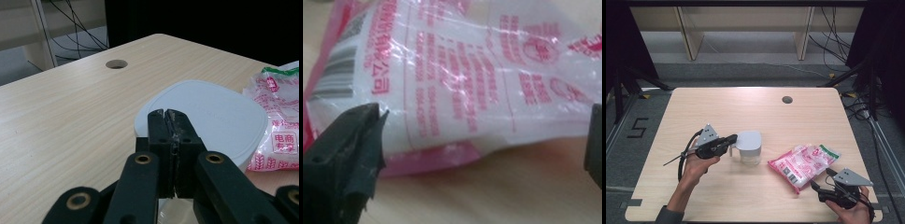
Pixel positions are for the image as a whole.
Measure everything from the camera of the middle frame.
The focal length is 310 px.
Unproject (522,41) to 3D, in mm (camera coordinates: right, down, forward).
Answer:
(37, -38, 165)

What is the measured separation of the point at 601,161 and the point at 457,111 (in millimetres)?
57

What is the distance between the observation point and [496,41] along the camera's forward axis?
163 mm

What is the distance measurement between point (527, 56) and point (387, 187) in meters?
0.10

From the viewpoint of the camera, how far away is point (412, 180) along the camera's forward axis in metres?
0.16

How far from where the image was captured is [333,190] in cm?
6.7

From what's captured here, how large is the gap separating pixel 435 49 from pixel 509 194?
0.08m

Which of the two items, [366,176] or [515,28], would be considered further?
[515,28]

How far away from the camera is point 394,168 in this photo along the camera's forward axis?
14.3 centimetres

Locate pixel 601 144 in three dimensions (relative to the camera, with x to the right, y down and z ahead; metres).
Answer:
(0.043, 0.009, 0.091)

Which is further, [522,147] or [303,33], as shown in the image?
[303,33]

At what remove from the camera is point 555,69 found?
0.493 ft

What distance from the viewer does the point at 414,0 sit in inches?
6.60

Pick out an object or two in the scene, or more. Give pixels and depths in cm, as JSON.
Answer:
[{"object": "bag", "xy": [496, 63], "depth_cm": 14.4}]

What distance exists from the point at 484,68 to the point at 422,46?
0.100 ft

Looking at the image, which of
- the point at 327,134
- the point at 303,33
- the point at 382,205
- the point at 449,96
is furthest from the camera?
the point at 303,33

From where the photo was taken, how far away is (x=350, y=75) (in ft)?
0.46

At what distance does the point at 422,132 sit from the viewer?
131 millimetres
